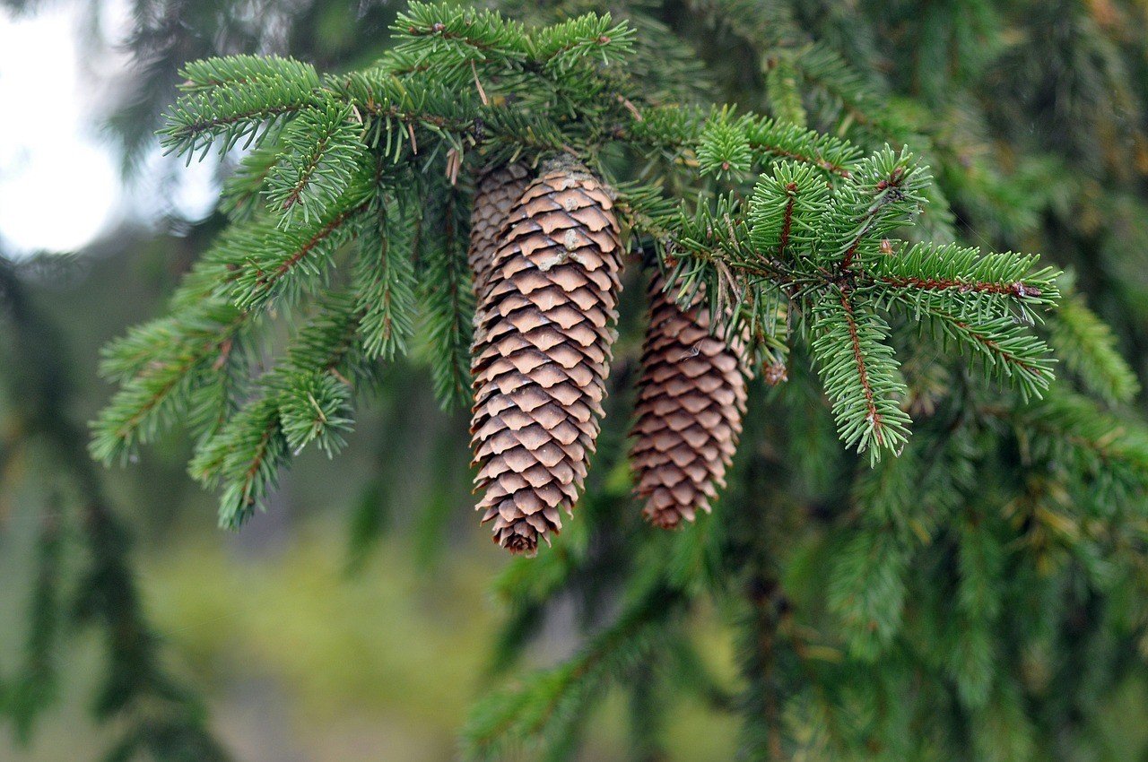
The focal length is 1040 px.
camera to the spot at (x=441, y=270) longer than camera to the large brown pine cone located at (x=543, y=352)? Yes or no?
Yes
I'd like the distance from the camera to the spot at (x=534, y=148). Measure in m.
0.352 metres
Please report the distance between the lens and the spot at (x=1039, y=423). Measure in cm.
44.5 centimetres
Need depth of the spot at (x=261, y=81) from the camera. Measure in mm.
310 millimetres
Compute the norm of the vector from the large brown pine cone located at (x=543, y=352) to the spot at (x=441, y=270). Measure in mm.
74 millimetres
